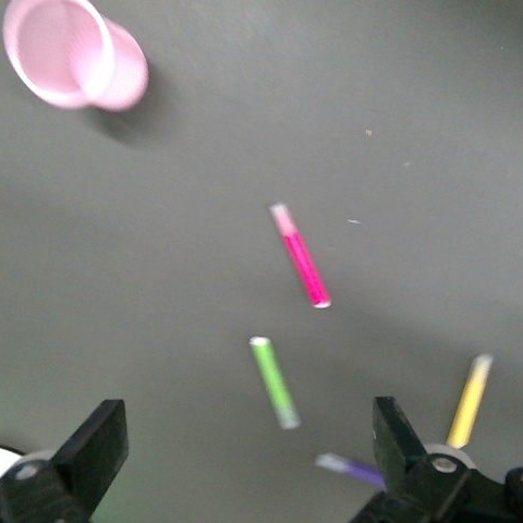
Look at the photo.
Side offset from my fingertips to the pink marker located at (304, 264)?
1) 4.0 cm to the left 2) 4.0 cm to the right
2) 4.0 cm to the right
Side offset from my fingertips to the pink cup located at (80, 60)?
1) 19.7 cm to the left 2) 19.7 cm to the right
1) 19.7 cm to the left
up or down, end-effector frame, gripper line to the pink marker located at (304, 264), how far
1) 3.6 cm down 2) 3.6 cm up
2) 3.6 cm up
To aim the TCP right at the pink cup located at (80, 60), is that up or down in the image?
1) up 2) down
1) up
